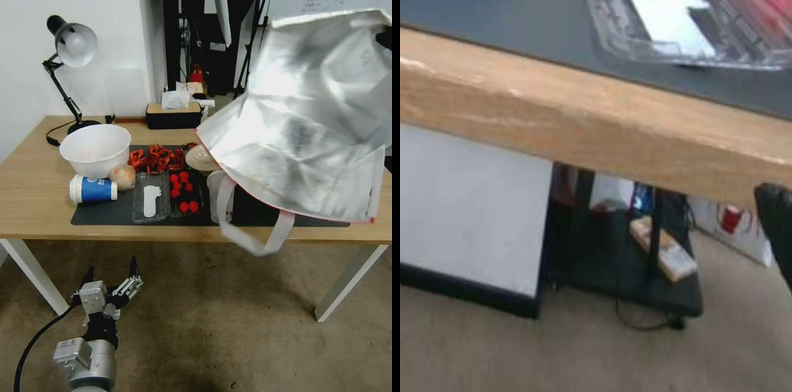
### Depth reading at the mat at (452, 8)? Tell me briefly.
Approximately 24.3cm.

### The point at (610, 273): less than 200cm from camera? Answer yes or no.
Yes.

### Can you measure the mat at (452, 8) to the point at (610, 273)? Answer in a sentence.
It's about 96.9cm.

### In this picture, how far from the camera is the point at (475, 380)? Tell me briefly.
95.4cm from the camera.

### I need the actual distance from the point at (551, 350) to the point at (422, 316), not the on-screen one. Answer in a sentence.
I'd say 30.5cm.

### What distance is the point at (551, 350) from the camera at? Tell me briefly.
About 106.2cm from the camera.

